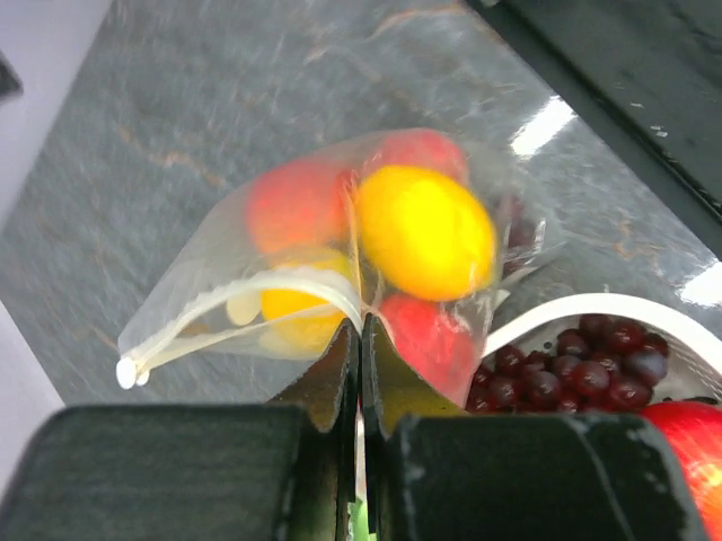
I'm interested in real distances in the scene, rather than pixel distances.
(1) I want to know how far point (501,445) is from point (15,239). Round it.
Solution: 31 in.
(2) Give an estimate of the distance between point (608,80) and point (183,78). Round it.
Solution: 16 in.
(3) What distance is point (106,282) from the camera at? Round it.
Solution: 22 in.
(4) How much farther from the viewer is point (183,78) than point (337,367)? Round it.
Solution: 14 in.
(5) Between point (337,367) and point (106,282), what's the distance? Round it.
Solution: 22 in.
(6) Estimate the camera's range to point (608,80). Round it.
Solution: 12 in.
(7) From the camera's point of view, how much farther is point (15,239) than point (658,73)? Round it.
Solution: 13 in.
